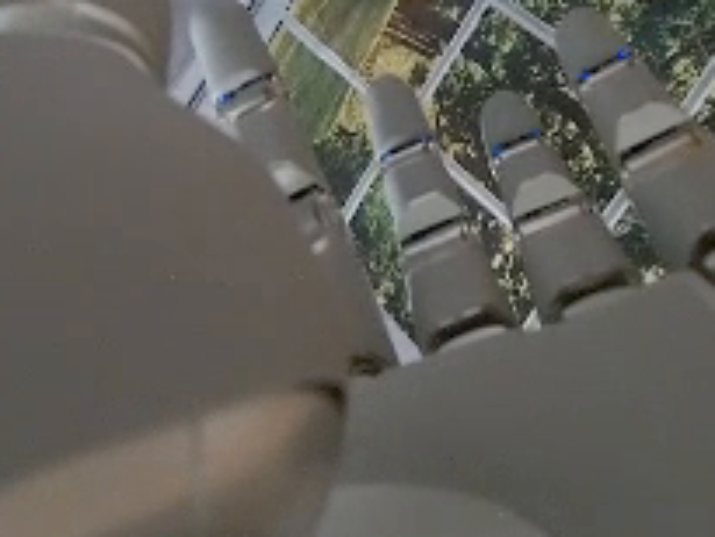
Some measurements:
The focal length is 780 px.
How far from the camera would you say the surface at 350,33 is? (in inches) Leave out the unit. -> 28.5
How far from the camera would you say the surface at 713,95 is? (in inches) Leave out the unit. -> 20.9
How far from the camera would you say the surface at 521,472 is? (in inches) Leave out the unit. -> 2.5
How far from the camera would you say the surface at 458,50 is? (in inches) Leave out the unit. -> 25.7
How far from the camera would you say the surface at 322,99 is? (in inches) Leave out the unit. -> 28.9
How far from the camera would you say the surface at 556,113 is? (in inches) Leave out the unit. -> 23.5
